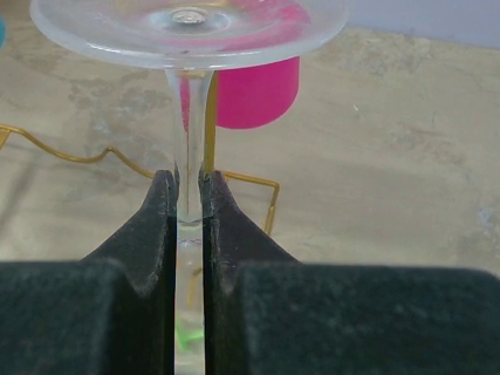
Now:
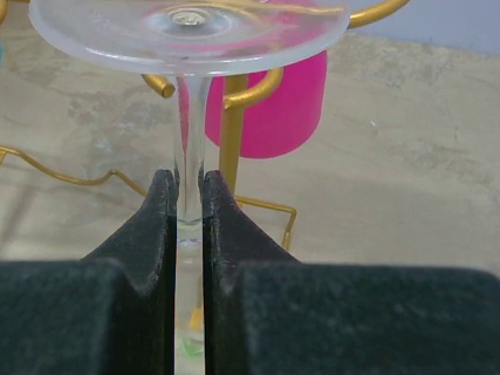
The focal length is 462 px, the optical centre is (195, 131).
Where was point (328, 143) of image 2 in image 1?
[312, 126]
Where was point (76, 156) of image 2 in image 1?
[76, 137]
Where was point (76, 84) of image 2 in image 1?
[77, 71]
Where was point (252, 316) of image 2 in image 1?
on the gripper
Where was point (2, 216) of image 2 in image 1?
[7, 191]
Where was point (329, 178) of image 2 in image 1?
[313, 158]
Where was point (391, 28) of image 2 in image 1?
[376, 20]
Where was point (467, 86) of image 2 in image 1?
[446, 74]
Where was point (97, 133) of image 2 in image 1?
[96, 115]
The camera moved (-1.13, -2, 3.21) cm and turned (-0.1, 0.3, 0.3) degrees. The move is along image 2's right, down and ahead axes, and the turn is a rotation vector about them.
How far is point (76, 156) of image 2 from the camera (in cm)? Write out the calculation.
Same point in image 1: (76, 137)
Lens distortion: small
Corrected for the turn = (76, 137) rotated by (0.1, -0.3, -0.3) degrees = (73, 137)
Shift in y = 137 − 156 = -19 px
Pixels from centre = 137 − 131 = 6 px
Depth = (focal length × move down − pixels from centre × move ahead) ÷ shift = (462 × (-2) − 6 × 3.21) ÷ (-19) = (-924 − 19.26) ÷ (-19) = -943.26 ÷ (-19) = 49.6 cm
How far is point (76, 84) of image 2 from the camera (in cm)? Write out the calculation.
Same point in image 1: (77, 71)
Lens distortion: small
Corrected for the turn = (77, 71) rotated by (0.1, -0.3, -0.3) degrees = (74, 71)
Shift in y = 71 − 84 = -13 px
Pixels from centre = 71 − 131 = -60 px
Depth = (focal length × move down − pixels from centre × move ahead) ÷ shift = (462 × (-2) − (-60) × 3.21) ÷ (-13) = (-924 − (-192.6)) ÷ (-13) = -731.4 ÷ (-13) = 56.3 cm
